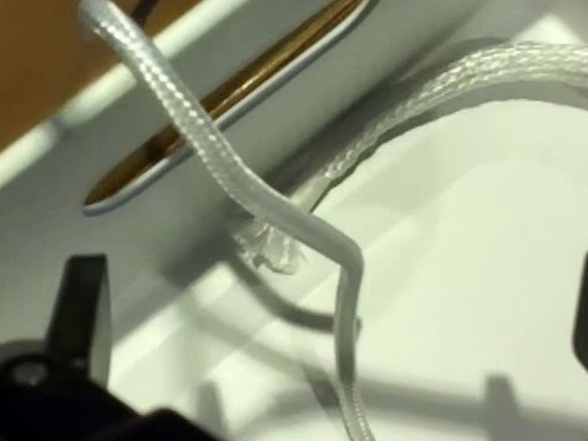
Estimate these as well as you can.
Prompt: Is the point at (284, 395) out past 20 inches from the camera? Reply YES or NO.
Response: NO

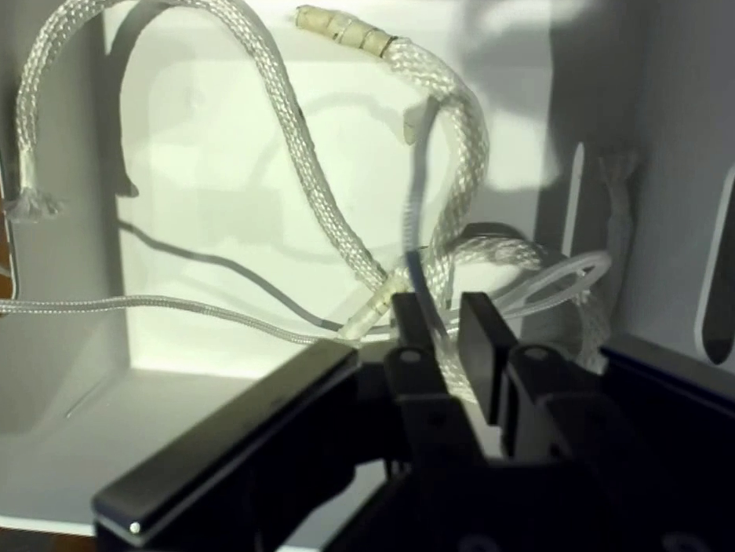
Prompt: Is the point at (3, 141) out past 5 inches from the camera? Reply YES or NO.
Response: YES

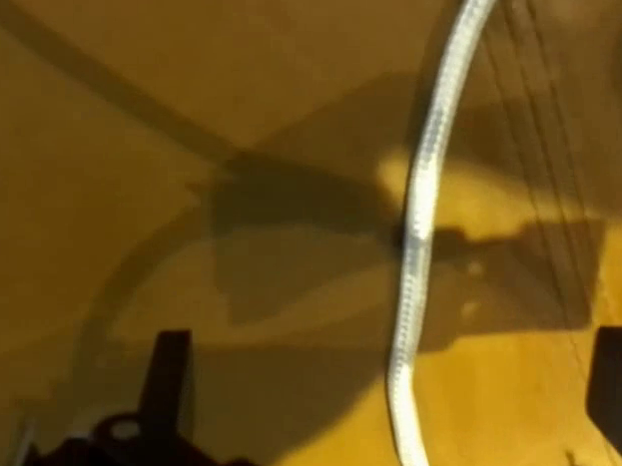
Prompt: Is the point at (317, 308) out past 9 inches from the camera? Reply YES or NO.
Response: NO

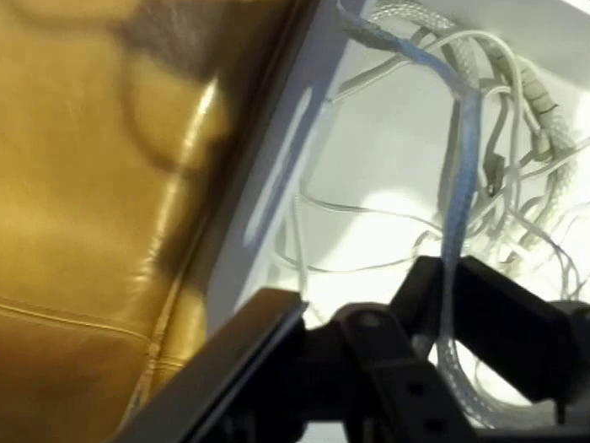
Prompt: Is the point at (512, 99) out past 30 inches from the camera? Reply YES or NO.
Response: NO

